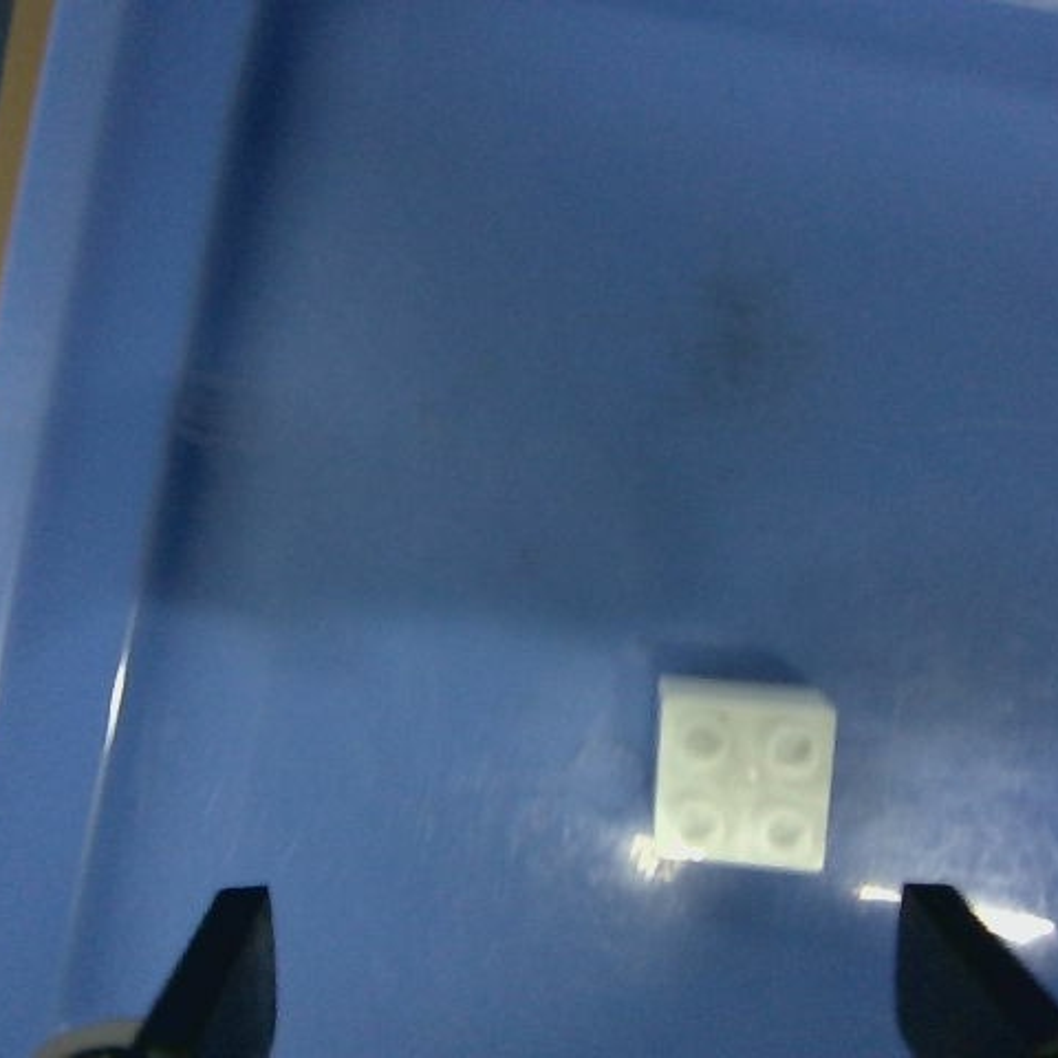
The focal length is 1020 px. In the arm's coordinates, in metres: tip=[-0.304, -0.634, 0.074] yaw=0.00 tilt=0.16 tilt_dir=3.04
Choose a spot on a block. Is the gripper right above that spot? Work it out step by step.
Block: at (741, 748)
Going straight down, the gripper lands at: (617, 749)
Gap right in the image ≈ 0.027 m
Gap up in the image ≈ 0.007 m
Image right, in the arm's axes = (cos(yaw), sin(yaw)) = (cos(0.00), sin(0.00)) = (1.000, 0.000)
Image up, in the arm's axes = (-sin(yaw), cos(yaw)) = (0.000, 1.000)
Move = gap right · image right + gap up · image up = 0.027 · (1.000, 0.000) + 0.007 · (0.000, 1.000) = (0.027, 0.007) m
Goal = tip + move = (-0.304, -0.634) + (0.027, 0.007) = (-0.277, -0.627) m
Distance to move = √(0.027² + 0.007²) = 0.028 m
Lined up (within 0.02 m)? 0.028 ≥ 0.02, so no
